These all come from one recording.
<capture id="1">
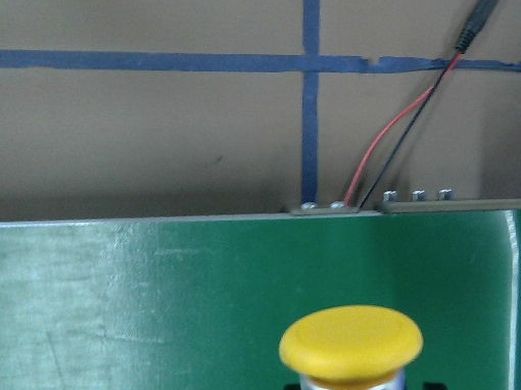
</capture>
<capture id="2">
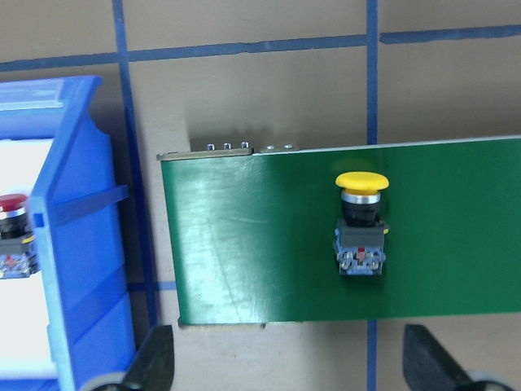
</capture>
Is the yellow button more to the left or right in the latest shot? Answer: right
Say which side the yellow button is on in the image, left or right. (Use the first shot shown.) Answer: right
